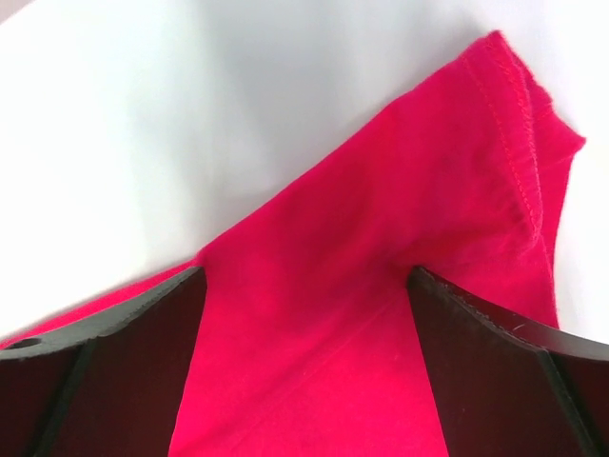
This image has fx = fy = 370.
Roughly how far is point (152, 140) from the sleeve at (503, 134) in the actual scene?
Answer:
142mm
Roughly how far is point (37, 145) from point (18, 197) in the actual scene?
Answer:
31mm
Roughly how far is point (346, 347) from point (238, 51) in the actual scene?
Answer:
130mm
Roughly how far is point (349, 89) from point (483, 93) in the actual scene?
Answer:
48mm
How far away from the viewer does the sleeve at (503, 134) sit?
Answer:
130mm
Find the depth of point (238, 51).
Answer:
148mm
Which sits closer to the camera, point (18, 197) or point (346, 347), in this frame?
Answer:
Point (346, 347)
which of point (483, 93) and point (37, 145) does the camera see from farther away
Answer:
Point (37, 145)
